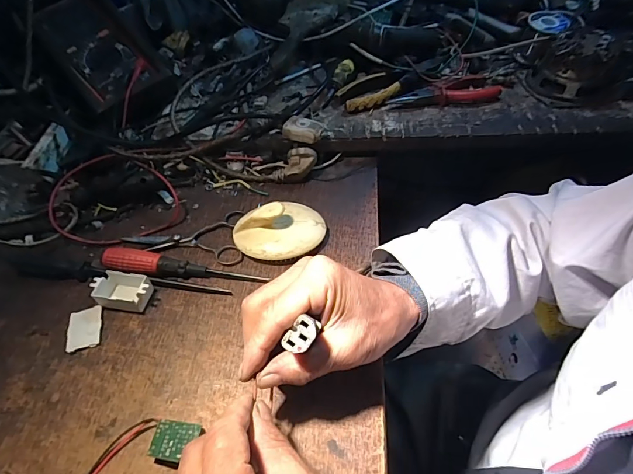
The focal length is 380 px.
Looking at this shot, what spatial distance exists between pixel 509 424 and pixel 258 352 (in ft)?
1.205

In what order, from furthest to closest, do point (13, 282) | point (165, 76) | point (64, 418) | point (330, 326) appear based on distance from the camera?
point (165, 76) > point (13, 282) > point (64, 418) > point (330, 326)

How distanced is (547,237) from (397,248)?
0.146 meters

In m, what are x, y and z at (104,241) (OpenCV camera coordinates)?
(-0.221, 0.005, 0.391)

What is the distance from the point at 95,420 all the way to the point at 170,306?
0.101 m

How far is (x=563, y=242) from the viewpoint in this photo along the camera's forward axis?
33.9 cm

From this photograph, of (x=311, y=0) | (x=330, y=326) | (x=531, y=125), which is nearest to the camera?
(x=330, y=326)

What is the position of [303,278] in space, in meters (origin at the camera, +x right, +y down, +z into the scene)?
(-0.009, 0.027, 0.248)

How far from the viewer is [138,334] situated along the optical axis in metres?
0.326

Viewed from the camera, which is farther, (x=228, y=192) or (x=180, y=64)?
(x=180, y=64)

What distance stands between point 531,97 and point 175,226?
0.467 metres

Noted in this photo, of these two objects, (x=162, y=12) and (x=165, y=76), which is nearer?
(x=165, y=76)

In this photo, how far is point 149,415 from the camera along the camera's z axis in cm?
28.2

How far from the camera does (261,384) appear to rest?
243mm

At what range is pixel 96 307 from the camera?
1.112 ft

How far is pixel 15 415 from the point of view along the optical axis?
11.21 inches

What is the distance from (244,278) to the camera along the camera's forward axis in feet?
1.180

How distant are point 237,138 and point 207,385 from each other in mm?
285

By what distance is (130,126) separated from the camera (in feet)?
1.613

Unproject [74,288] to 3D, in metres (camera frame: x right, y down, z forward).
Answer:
(-0.232, 0.050, 0.360)

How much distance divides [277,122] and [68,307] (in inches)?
11.59

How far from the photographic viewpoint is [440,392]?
1.825 ft

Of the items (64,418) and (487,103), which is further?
(487,103)
